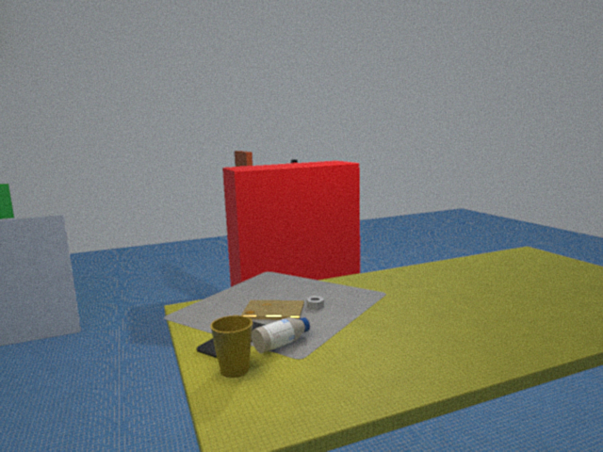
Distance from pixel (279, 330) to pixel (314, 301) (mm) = 215
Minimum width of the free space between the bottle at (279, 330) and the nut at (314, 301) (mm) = 127
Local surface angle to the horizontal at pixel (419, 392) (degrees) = 0
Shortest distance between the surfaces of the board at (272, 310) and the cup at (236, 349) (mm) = 195
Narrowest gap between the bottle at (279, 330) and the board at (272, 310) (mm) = 66
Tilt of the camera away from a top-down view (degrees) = 78
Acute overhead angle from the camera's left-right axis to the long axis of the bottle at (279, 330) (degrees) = 37
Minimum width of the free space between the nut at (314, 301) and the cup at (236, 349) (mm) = 277
